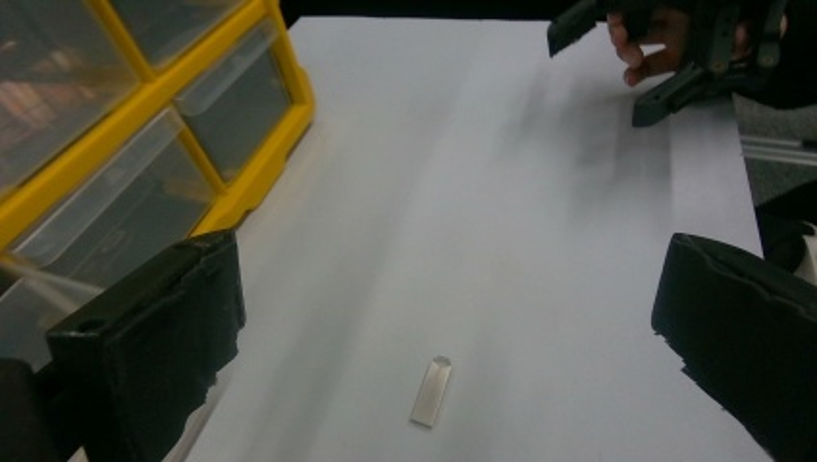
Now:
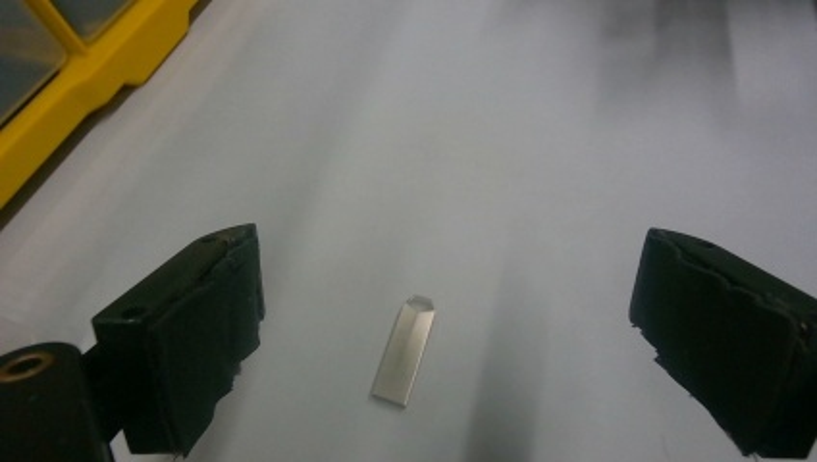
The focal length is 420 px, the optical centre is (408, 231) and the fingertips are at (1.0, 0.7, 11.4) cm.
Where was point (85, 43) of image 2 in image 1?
[227, 186]
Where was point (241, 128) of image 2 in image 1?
[322, 238]
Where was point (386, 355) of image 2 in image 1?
[420, 394]
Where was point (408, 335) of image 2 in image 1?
[434, 381]
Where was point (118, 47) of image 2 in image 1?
[245, 187]
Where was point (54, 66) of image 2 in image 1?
[209, 203]
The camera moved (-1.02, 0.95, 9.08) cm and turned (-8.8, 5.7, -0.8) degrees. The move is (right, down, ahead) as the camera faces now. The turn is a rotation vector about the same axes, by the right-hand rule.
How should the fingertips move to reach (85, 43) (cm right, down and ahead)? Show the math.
Match in image 1: (227, 186)
Lens distortion: small
Corrected for the turn = (227, 186) rotated by (8.8, -5.7, 0.8) degrees = (170, 112)
Parallax in x = 170 - 85 = 85 px
Pixels from centre = 170 - 408 = -238 px
Depth = (focal length * move right - pixels from centre * move ahead) / parallax = (420 * (-1.02) - (-238) * 9.08) / 85 = (-428.4 - (-2161.04)) / 85 = 1732.64 / 85 = 20.4 cm
Right of the camera ≈ -15.9 cm
Down from the camera ≈ -9.3 cm
Offset = (right, down, depth) - fingertips = (-15.9, -9.3, 20.4) - (1.0, 0.7, 11.4) = (-16.9, -10.0, 9.0) cm
Between the fingers? no
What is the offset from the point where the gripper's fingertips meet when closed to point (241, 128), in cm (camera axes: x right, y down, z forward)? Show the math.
Match in image 1: (322, 238)
Lens distortion: small
Corrected for the turn = (322, 238) rotated by (8.8, -5.7, 0.8) degrees = (277, 171)
Parallax in y = 171 - 128 = 43 px
Pixels from centre = 171 - 231 = -60 px
Depth = (focal length * move down - pixels from centre * move ahead) / parallax = (420 * 0.95 - (-60) * 9.08) / 43 = (399 - (-544.8)) / 43 = 943.8 / 43 = 21.9 cm
Right of the camera = (x - centre x) * depth / focal length = (241 - 408) * 21.9 / 420 = -8.7 cm
Down from the camera = (y - centre y) * depth / focal length = (128 - 231) * 21.9 / 420 = -5.4 cm
Offset = (right, down, depth) - fingertips = (-8.7, -5.4, 21.9) - (1.0, 0.7, 11.4) = (-9.7, -6.1, 10.5) cm
Between the fingers? no
